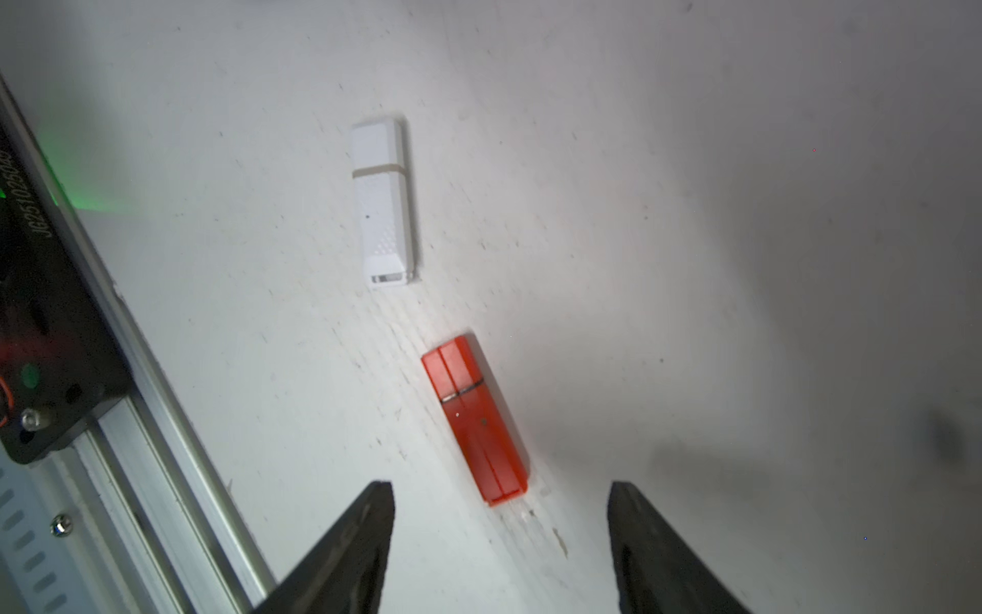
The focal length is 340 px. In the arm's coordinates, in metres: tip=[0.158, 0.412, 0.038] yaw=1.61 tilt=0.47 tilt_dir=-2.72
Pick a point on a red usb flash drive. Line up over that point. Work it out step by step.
Red usb flash drive: pixel (475, 419)
Spot straight below the gripper: (504, 464)
Gap right in the image ≈ -0.010 m
Gap up in the image ≈ 0.013 m
Image right, in the arm's axes = (cos(yaw), sin(yaw)) = (cos(1.61), sin(1.61)) = (-0.039, 0.999)
Image up, in the arm's axes = (-sin(yaw), cos(yaw)) = (-0.999, -0.039)
Move = gap right · image right + gap up · image up = -0.010 · (-0.039, 0.999) + 0.013 · (-0.999, -0.039) = (-0.013, -0.010) m
Target = tip + move = (0.158, 0.412) + (-0.013, -0.010) = (0.145, 0.402) m
Distance to move = √((-0.013)² + (-0.010)²) = 0.016 m
Already lined up (within 0.02 m)? 0.016 < 0.02, so yes
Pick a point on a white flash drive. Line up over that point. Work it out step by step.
White flash drive: pixel (384, 201)
Spot straight below the gripper: (504, 464)
Gap right in the image ≈ -0.043 m
Gap up in the image ≈ 0.083 m
Image right, in the arm's axes = (cos(yaw), sin(yaw)) = (cos(1.61), sin(1.61)) = (-0.039, 0.999)
Image up, in the arm's axes = (-sin(yaw), cos(yaw)) = (-0.999, -0.039)
Move = gap right · image right + gap up · image up = -0.043 · (-0.039, 0.999) + 0.083 · (-0.999, -0.039) = (-0.081, -0.046) m
Target = tip + move = (0.158, 0.412) + (-0.081, -0.046) = (0.077, 0.366) m
Distance to move = √((-0.081)² + (-0.046)²) = 0.093 m
Already lined up (within 0.02 m)? 0.093 ≥ 0.02, so no
